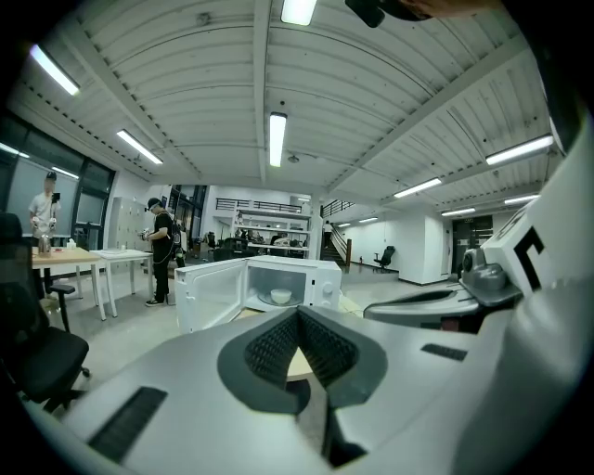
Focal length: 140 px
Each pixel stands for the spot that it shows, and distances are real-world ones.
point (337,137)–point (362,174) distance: 1.42 m
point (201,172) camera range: 3.25 m
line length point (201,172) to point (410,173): 5.37 m
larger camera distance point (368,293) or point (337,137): point (368,293)
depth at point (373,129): 1.70 m
